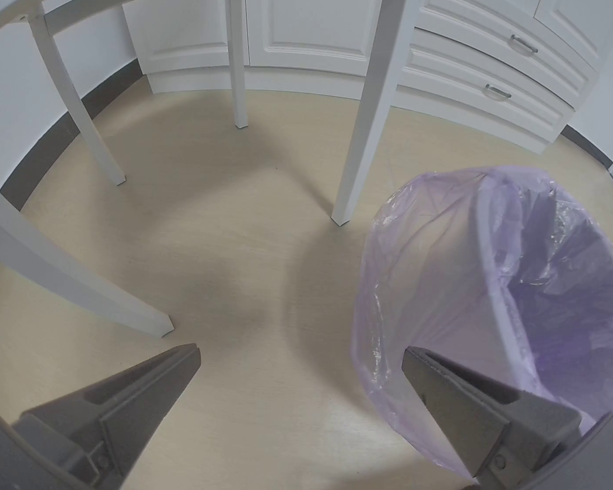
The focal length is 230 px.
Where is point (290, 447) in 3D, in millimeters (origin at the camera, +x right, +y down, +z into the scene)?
(-17, 252, 225)

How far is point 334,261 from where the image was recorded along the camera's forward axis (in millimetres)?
361

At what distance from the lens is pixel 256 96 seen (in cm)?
62.5

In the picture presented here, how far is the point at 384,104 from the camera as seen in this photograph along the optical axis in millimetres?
208

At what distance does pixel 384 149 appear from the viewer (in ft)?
1.73

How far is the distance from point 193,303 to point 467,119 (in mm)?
969

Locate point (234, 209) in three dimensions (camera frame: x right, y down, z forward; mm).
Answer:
(-131, -65, 398)

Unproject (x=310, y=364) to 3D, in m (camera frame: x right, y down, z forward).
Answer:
(0.007, 0.159, 0.282)

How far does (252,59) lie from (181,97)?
277 mm

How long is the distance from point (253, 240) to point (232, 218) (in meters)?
0.06

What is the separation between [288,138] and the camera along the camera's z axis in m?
0.52

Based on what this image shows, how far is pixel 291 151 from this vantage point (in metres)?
0.49

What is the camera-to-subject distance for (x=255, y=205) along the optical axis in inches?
15.92

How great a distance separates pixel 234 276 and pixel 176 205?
196 millimetres

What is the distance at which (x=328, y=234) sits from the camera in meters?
0.39

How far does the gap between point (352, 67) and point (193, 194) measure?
578 mm

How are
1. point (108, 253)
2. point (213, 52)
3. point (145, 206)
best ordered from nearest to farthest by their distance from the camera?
1. point (108, 253)
2. point (145, 206)
3. point (213, 52)

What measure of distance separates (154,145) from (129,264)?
34.2cm

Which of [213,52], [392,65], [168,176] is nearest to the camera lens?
[392,65]

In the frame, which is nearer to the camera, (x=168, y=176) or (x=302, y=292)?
(x=302, y=292)

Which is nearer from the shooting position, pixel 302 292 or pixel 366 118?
pixel 366 118

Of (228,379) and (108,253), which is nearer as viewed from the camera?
(228,379)

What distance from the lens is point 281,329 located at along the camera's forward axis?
302 millimetres
